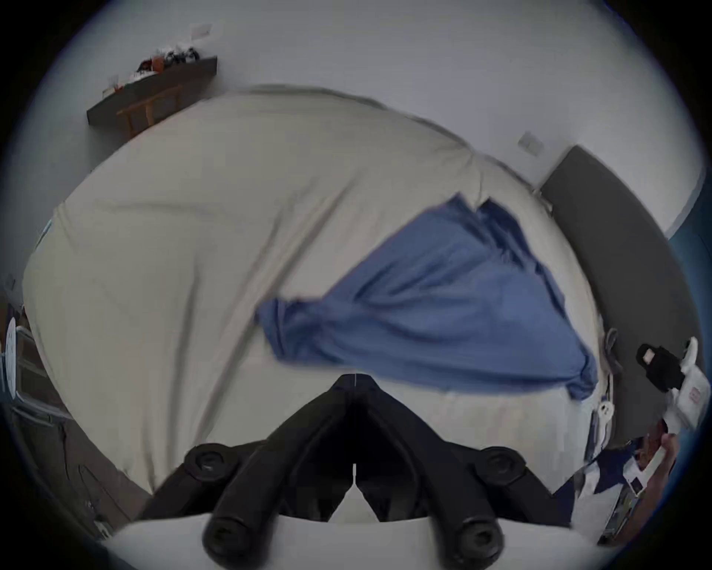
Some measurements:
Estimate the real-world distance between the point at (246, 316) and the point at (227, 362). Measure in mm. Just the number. 51
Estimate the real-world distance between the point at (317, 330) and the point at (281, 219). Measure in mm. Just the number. 167
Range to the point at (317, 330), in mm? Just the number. 211
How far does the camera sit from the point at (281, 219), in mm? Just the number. 276
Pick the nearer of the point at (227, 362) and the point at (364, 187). point at (227, 362)
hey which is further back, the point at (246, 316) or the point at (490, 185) point at (490, 185)
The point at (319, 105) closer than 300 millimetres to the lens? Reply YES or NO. NO
